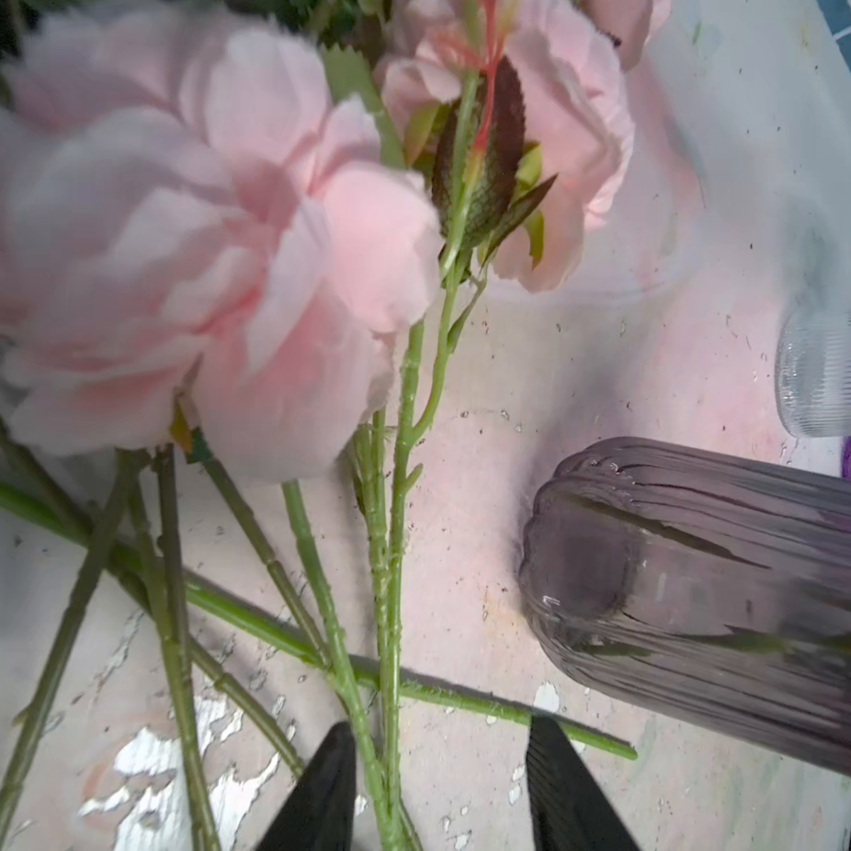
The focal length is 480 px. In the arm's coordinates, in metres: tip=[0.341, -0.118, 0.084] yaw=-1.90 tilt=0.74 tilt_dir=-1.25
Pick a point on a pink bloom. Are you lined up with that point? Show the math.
Pink bloom: pixel (177, 228)
Going straight down, the gripper lands at: (321, 620)
Gap right in the picture ~ -0.044 m
Gap up in the picture ~ 0.080 m
Picture right, in the arm's axes = (cos(yaw), sin(yaw)) = (cos(-1.90), sin(-1.90)) = (-0.323, -0.946)
Picture up, in the arm's axes = (-sin(yaw), cos(yaw)) = (0.946, -0.323)
Move = gap right * picture right + gap up * picture up = -0.044 * (-0.323, -0.946) + 0.080 * (0.946, -0.323) = (0.090, 0.016) m
Goal = tip + move = (0.341, -0.118) + (0.090, 0.016) = (0.431, -0.102) m
Distance to move = sqrt(0.090**2 + 0.016**2) = 0.091 m
Lined up (within 0.02 m)? 0.091 >= 0.02, so no
